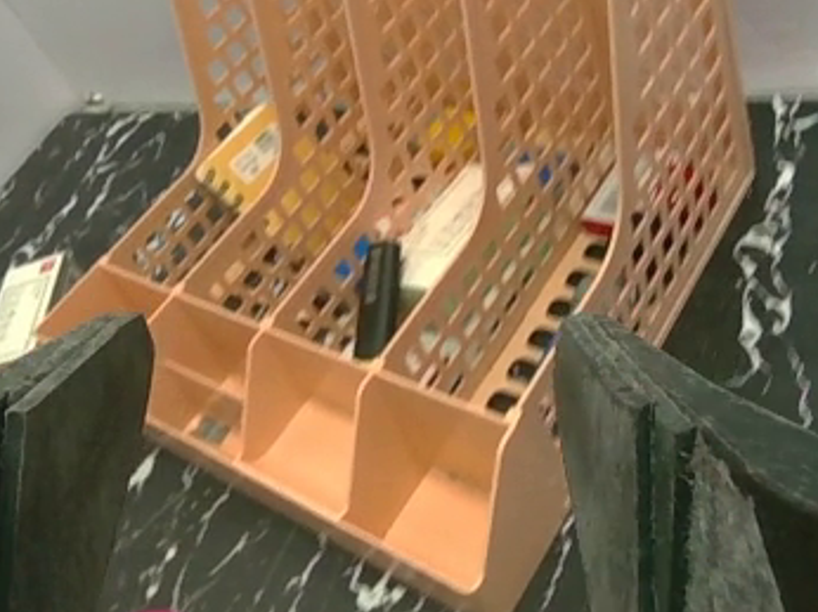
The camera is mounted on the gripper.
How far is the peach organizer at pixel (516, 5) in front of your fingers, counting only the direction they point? 0.317m
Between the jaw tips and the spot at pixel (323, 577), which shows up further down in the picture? The spot at pixel (323, 577)
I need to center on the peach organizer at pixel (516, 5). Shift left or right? Right
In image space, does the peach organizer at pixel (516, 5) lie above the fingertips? Yes
